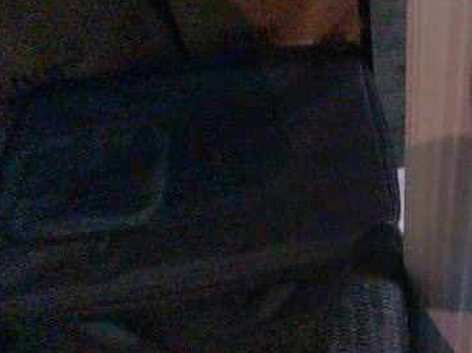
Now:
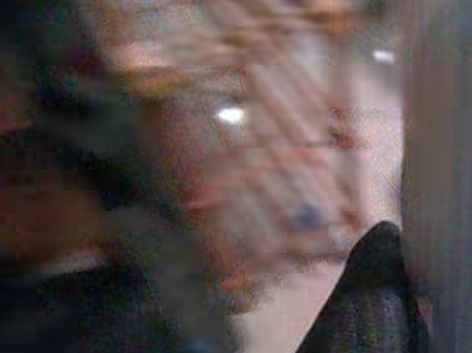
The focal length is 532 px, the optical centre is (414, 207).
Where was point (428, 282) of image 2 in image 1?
on the gripper
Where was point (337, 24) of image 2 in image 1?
out of view
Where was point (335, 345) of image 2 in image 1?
on the gripper
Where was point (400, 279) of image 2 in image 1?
on the gripper
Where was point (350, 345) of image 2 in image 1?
on the gripper
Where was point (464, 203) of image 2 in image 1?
moved
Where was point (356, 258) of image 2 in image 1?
on the gripper
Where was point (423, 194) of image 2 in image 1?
on the gripper
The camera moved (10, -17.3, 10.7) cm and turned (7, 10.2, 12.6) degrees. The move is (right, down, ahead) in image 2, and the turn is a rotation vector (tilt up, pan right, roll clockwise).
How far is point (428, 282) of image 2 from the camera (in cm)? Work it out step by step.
Match in image 1: it moves with the camera, so can't triangulate
Estimated depth ≈ 7.5 cm
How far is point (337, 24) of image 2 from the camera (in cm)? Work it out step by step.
Match in image 1: out of view, so can't triangulate
Estimated depth ≈ 60.7 cm
